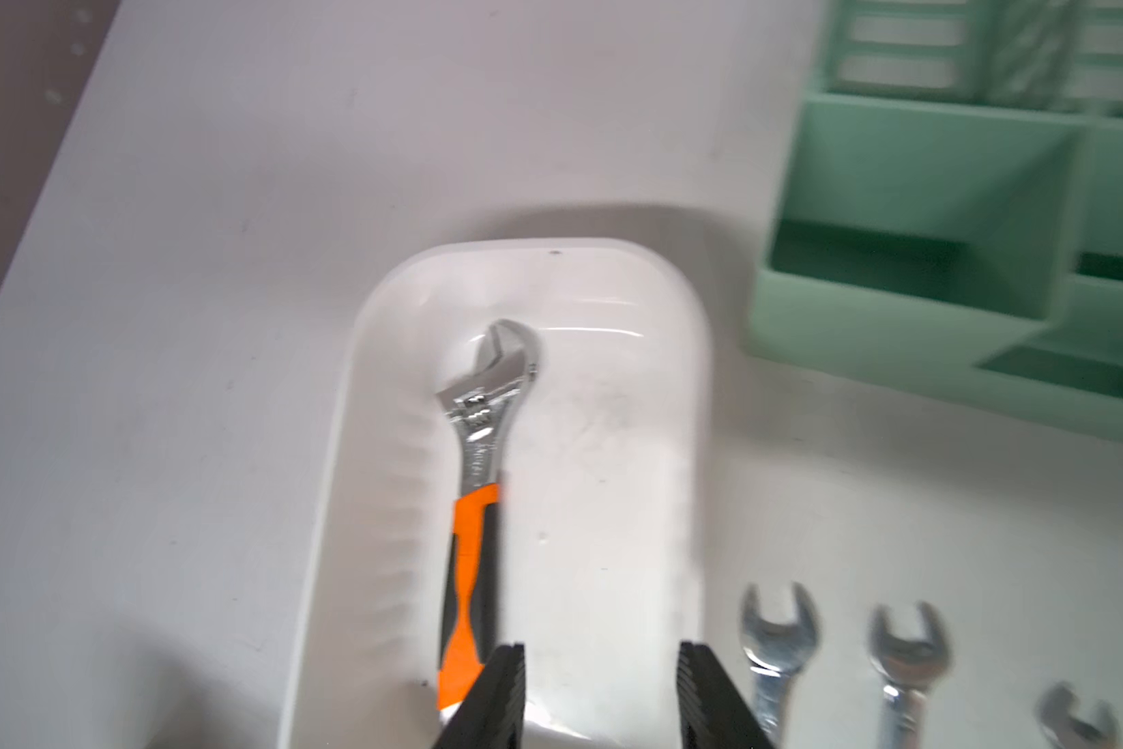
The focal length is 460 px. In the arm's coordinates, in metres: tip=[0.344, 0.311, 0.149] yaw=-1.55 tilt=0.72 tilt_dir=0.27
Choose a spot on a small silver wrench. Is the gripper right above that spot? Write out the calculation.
Small silver wrench: pixel (1083, 743)
Going straight down, the gripper lands at: (654, 585)
Offset right in the picture ≈ 0.167 m
Offset up in the picture ≈ -0.051 m
Picture right, in the arm's axes = (cos(yaw), sin(yaw)) = (cos(-1.55), sin(-1.55)) = (0.021, -1.000)
Picture up, in the arm's axes = (-sin(yaw), cos(yaw)) = (1.000, 0.021)
Move = offset right * picture right + offset up * picture up = 0.167 * (0.021, -1.000) + (-0.051) * (1.000, 0.021) = (-0.047, -0.168) m
New position = tip + move = (0.344, 0.311) + (-0.047, -0.168) = (0.297, 0.143) m
Distance to move = sqrt((-0.047)^2 + (-0.168)^2) = 0.174 m
Lined up (within 0.02 m)? 0.174 >= 0.02, so no
